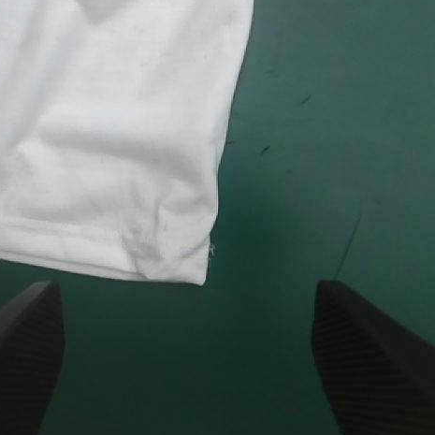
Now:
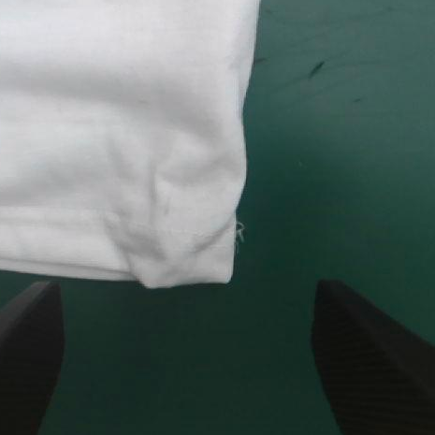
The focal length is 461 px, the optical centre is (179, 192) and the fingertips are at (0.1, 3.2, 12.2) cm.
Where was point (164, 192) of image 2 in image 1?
[164, 217]
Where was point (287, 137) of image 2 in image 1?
[245, 189]
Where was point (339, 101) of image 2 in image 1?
[278, 170]
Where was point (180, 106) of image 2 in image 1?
[178, 163]
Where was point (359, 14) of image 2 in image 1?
[291, 120]
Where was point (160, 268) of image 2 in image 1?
[157, 265]
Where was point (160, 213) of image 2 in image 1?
[160, 230]
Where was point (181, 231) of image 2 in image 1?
[173, 242]
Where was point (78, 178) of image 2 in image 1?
[108, 207]
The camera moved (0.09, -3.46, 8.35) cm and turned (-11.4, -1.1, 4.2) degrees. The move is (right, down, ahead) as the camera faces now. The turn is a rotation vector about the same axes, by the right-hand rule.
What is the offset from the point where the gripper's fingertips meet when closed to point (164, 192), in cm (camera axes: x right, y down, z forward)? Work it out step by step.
In image 1: (164, 217)
Lens distortion: small
Corrected for the turn = (164, 217) rotated by (11.4, 1.1, -4.2) degrees = (171, 126)
Disparity in y = 126 - 192 = -66 px
Pixels from centre = 126 - 192 = -66 px
Depth = (focal length * move down - pixels from centre * move ahead) / disparity = (461 * (-3.46) - (-66) * 8.35) / (-66) = (-1595.06 - (-551.1)) / (-66) = -1043.96 / (-66) = 15.8 cm
Right of the camera = (x - centre x) * depth / focal length = (164 - 179) * 15.8 / 461 = -0.5 cm
Down from the camera = (y - centre y) * depth / focal length = (192 - 192) * 15.8 / 461 = 0.0 cm
From the fingertips = (right, down, depth) - fingertips = (-0.5, 0.0, 15.8) - (0.1, 3.2, 12.2) = (-0.6, -3.2, 3.6) cm
Would the fingertips close on that exact spot? no
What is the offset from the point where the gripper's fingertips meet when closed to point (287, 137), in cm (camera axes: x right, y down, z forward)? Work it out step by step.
In image 1: (245, 189)
Lens distortion: small
Corrected for the turn = (245, 189) rotated by (11.4, 1.1, -4.2) degrees = (252, 91)
Disparity in y = 91 - 137 = -46 px
Pixels from centre = 91 - 192 = -101 px
Depth = (focal length * move down - pixels from centre * move ahead) / disparity = (461 * (-3.46) - (-101) * 8.35) / (-46) = (-1595.06 - (-843.35)) / (-46) = -751.71 / (-46) = 16.3 cm
Right of the camera = (x - centre x) * depth / focal length = (287 - 179) * 16.3 / 461 = 3.8 cm
Down from the camera = (y - centre y) * depth / focal length = (137 - 192) * 16.3 / 461 = -1.9 cm
From the fingertips = (right, down, depth) - fingertips = (3.8, -1.9, 16.3) - (0.1, 3.2, 12.2) = (3.7, -5.1, 4.1) cm
Would the fingertips close on that exact spot? no
